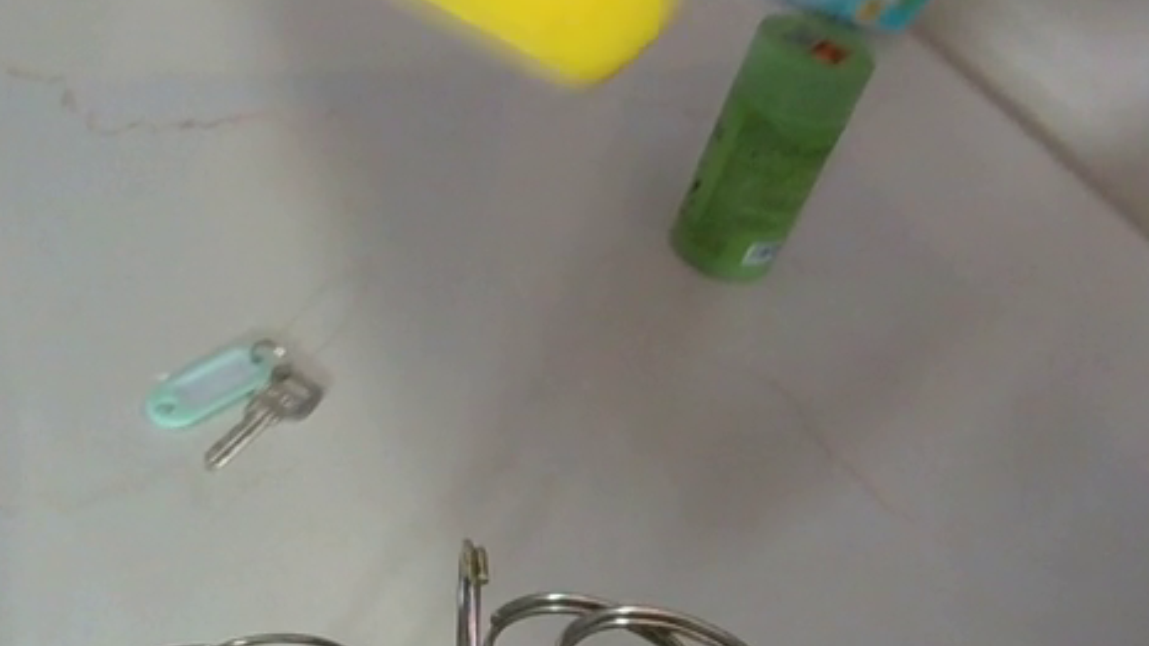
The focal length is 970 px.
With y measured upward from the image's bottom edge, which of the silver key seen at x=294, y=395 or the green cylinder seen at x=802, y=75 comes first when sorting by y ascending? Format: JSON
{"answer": "the silver key"}
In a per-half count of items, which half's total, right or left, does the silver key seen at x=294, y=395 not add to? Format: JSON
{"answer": "right"}
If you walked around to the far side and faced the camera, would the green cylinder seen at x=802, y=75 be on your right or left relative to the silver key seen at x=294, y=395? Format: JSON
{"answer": "left"}
